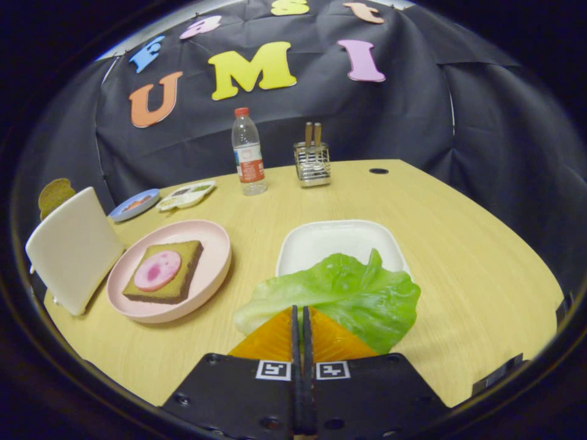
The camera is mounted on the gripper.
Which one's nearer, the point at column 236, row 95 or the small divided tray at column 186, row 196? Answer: The small divided tray at column 186, row 196.
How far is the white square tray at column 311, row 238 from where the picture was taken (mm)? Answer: 271 millimetres.
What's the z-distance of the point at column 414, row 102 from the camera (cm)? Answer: 58 centimetres.
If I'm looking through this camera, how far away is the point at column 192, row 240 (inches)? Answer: 11 inches.
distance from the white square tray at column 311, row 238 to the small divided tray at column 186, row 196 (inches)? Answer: 16 inches.
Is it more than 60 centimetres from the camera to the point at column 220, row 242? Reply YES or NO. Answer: NO.
